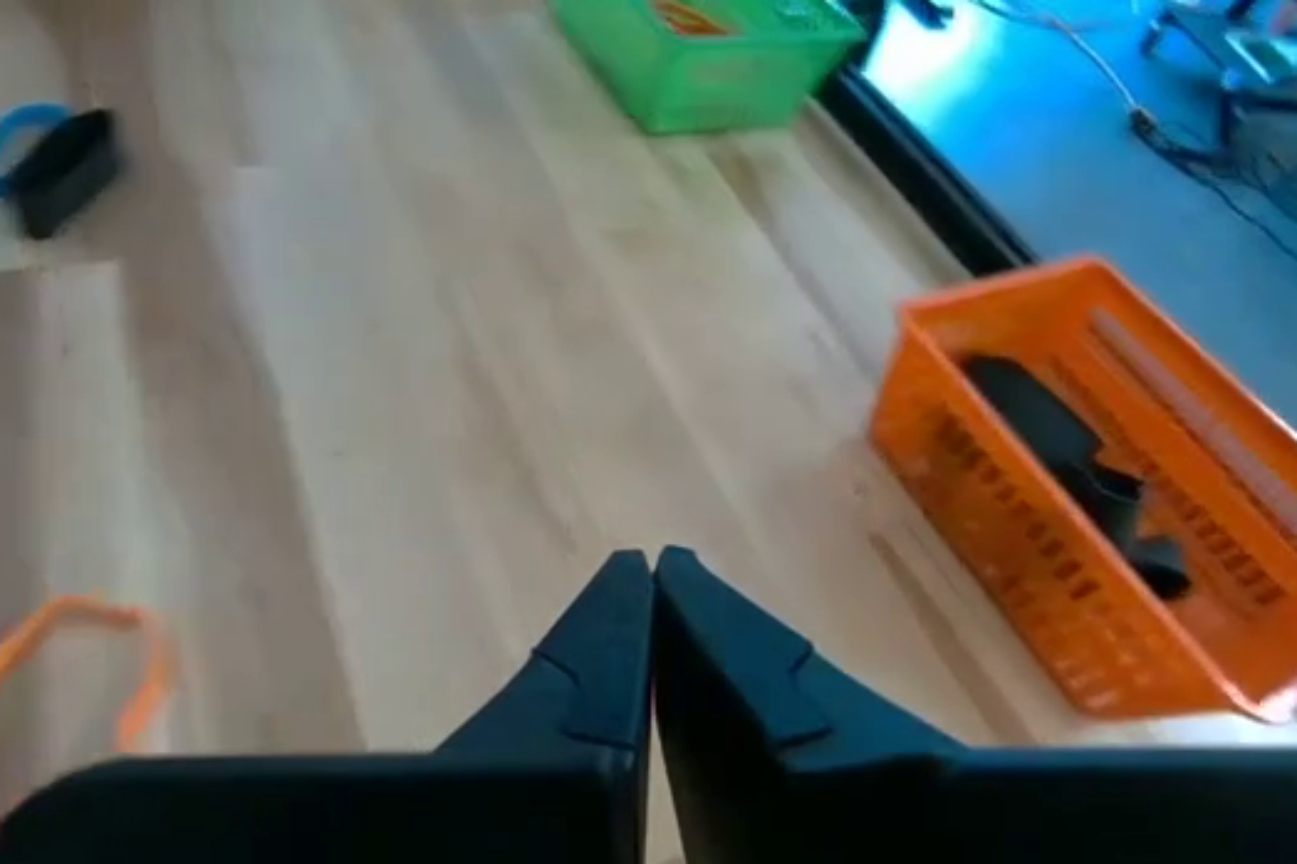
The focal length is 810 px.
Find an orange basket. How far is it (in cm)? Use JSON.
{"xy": [1246, 644], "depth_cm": 27.5}
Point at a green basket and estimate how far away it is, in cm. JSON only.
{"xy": [728, 82], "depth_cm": 38.5}
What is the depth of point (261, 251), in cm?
30.3
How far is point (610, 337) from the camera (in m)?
0.31
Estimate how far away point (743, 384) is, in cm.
31.3
